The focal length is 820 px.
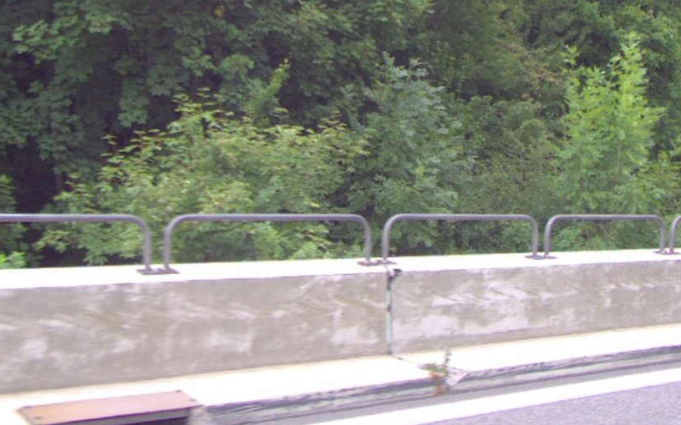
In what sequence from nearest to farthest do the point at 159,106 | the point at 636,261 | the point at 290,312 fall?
the point at 290,312, the point at 636,261, the point at 159,106

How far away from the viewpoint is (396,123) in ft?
44.5

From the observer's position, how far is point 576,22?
24233mm

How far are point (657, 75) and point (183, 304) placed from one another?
75.7ft

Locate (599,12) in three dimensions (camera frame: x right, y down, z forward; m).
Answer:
(7.05, -5.32, 23.57)

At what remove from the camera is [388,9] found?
14410 mm

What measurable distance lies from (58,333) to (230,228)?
13.6 ft

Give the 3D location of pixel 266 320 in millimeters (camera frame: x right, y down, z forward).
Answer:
(-561, 780, 6198)

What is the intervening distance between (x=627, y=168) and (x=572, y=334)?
21.8 feet

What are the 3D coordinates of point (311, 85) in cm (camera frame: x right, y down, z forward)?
(-54, -217, 1461)

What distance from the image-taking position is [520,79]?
23436 millimetres

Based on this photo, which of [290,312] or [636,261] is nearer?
[290,312]

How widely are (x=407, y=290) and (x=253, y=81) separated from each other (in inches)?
254

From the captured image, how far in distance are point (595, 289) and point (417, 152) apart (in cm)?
586

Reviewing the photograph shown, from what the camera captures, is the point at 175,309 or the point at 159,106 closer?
the point at 175,309

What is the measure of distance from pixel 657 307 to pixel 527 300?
2.03m

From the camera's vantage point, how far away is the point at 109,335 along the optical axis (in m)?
5.42

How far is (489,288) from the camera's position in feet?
25.0

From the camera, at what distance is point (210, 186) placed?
370 inches

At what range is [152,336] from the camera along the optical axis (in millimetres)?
5648

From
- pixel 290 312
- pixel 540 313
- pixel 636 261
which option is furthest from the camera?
pixel 636 261

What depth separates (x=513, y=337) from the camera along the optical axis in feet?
25.2

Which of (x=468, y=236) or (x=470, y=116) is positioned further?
(x=470, y=116)
